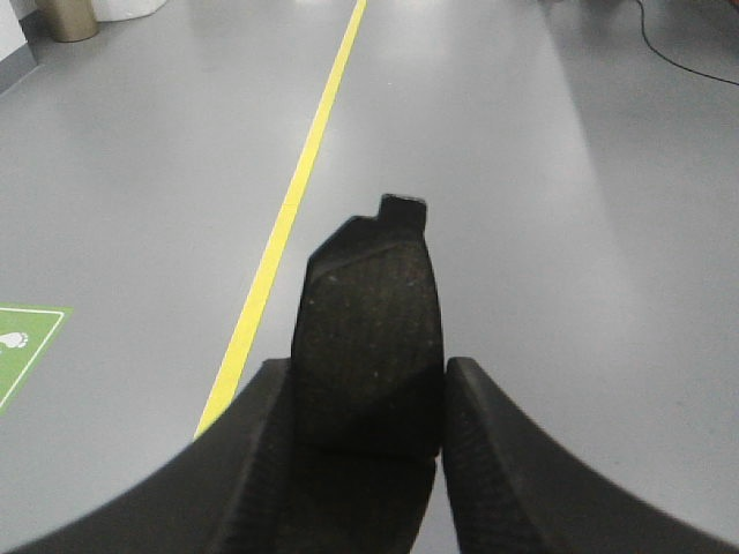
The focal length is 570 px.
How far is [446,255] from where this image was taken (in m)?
1.65

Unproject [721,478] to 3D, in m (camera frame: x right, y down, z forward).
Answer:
(0.686, 0.431, 1.124)

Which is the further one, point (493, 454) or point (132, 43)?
point (132, 43)

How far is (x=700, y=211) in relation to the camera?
176.8cm

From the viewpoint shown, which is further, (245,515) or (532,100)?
(532,100)

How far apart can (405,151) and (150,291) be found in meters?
1.01

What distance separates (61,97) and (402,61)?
5.008 ft

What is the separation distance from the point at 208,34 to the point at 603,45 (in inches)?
78.41

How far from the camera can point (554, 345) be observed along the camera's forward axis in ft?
4.55

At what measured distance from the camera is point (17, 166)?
209.7 cm

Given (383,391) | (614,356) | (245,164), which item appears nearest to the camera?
(383,391)

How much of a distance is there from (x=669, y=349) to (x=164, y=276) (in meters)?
1.32

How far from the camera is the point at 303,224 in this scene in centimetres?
177.6

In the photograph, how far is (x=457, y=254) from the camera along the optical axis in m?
1.65

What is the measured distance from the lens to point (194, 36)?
9.896 feet

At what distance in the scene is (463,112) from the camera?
2.29m

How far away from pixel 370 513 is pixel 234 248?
5.326ft

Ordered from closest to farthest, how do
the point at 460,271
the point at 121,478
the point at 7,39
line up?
the point at 121,478, the point at 460,271, the point at 7,39

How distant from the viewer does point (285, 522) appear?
0.12 meters

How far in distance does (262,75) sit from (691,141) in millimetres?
1779

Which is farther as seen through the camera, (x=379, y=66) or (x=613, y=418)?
(x=379, y=66)

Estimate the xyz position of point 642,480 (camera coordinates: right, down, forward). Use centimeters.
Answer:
(53.4, 43.6, 112.7)

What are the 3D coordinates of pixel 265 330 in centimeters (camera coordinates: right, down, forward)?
(-26.4, 18.3, 144.3)
